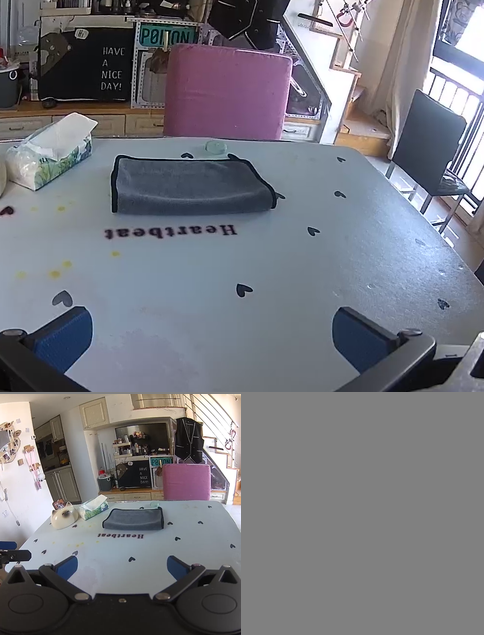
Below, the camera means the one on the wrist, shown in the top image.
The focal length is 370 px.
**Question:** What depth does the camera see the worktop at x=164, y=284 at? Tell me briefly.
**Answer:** Estimated at 1.6ft.

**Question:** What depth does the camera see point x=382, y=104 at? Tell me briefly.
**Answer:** Estimated at 10.4ft.

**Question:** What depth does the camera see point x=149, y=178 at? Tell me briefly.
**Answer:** Estimated at 2.3ft.

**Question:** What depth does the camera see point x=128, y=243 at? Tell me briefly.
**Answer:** Estimated at 1.8ft.

